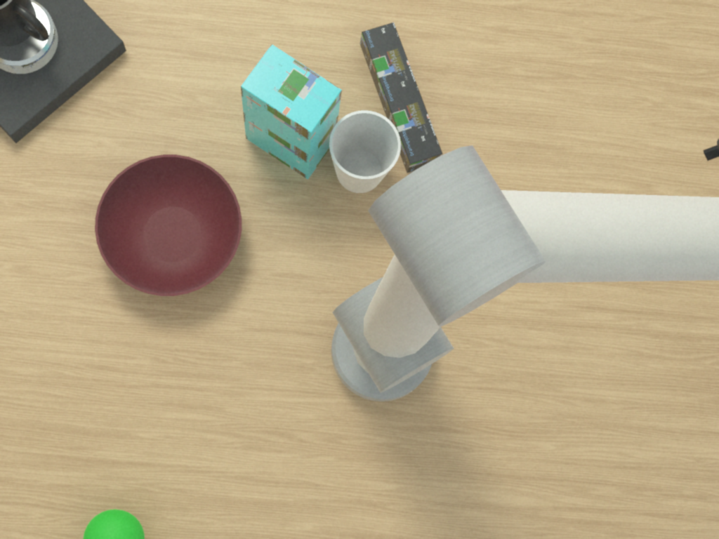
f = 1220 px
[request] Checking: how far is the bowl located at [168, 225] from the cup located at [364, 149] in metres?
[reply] 0.25 m or so.
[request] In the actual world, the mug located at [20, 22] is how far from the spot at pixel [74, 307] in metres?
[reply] Estimated: 0.33 m.
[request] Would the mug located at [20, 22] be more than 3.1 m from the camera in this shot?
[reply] no
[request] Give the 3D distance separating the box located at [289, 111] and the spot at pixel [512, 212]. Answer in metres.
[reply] Best guess: 0.49 m.
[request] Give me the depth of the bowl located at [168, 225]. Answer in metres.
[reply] 1.44 m or so.
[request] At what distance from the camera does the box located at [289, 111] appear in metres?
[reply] Somewhere near 1.29 m.
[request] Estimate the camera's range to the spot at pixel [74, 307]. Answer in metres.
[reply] 1.42 m from the camera.
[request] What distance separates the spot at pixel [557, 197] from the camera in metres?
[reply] The camera is 0.90 m from the spot at pixel [557, 197].
